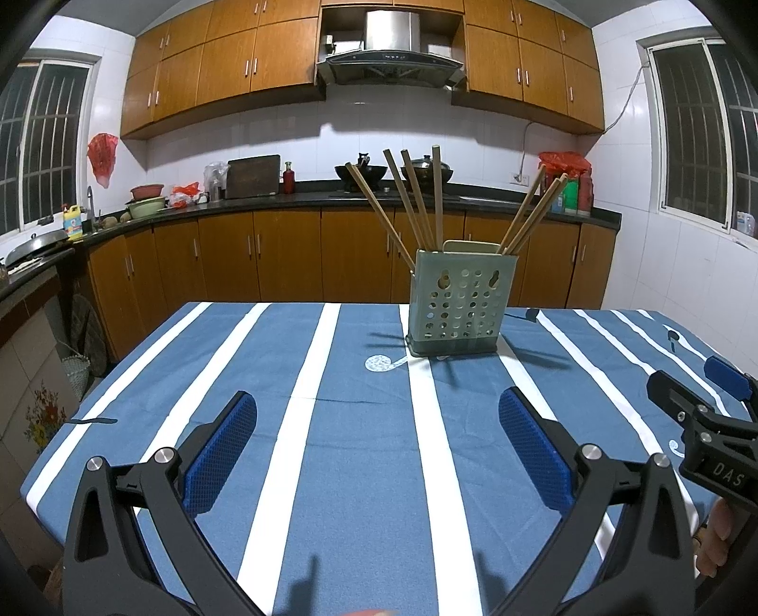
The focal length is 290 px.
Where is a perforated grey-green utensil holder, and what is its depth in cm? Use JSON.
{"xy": [462, 285], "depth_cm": 35.4}
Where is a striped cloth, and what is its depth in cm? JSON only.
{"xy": [380, 488], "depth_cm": 20.5}
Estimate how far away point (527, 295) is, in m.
1.67
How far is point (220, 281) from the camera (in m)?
1.59
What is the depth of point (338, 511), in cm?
18.2
